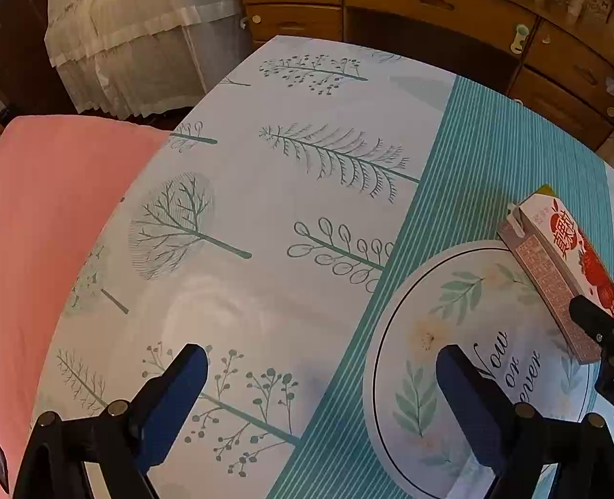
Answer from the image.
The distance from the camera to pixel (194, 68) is 882 mm.
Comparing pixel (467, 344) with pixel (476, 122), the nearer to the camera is pixel (467, 344).
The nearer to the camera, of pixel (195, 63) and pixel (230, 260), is pixel (230, 260).
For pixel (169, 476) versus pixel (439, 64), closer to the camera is pixel (169, 476).
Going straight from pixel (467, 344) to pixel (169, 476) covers 232 mm.
